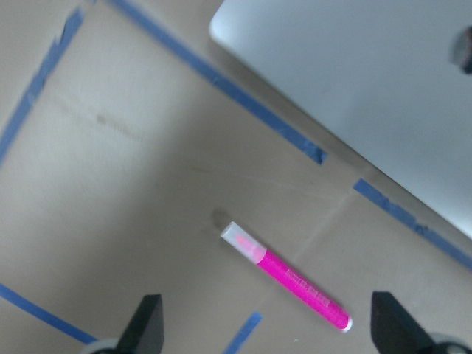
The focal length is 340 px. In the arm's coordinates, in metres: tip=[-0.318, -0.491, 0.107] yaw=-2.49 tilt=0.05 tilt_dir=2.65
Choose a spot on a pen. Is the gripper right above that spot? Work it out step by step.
Pen: pixel (258, 254)
Going straight down, the gripper lands at: (251, 226)
Error right in the picture ≈ 0.005 m
Error up in the picture ≈ -0.019 m
Picture right, in the arm's axes = (cos(yaw), sin(yaw)) = (cos(-2.49), sin(-2.49)) = (-0.795, -0.606)
Picture up, in the arm's axes = (-sin(yaw), cos(yaw)) = (0.606, -0.795)
Move = error right × picture right + error up × picture up = 0.005 × (-0.795, -0.606) + (-0.019) × (0.606, -0.795) = (-0.015, 0.012) m
Target = tip + move = (-0.318, -0.491) + (-0.015, 0.012) = (-0.333, -0.479) m
Distance to move = √((-0.015)² + 0.012²) = 0.019 m
Lined up (within 0.02 m)? 0.019 < 0.02, so yes
